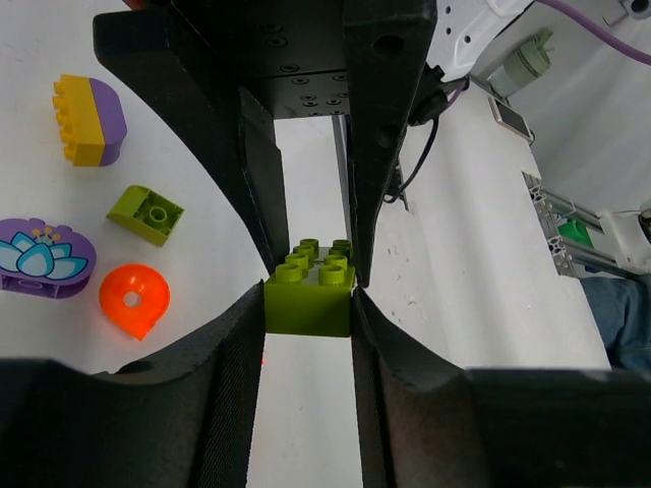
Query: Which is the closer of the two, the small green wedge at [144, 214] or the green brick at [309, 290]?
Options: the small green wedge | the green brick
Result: the green brick
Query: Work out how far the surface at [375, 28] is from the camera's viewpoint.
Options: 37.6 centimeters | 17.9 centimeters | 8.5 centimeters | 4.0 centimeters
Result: 8.5 centimeters
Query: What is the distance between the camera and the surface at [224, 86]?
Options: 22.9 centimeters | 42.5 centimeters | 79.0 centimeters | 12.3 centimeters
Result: 12.3 centimeters
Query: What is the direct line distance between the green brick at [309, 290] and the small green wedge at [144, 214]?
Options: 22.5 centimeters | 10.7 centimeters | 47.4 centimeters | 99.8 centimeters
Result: 22.5 centimeters
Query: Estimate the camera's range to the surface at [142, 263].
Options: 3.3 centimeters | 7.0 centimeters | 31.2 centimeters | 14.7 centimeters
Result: 31.2 centimeters
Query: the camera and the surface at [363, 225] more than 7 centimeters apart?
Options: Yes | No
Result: Yes
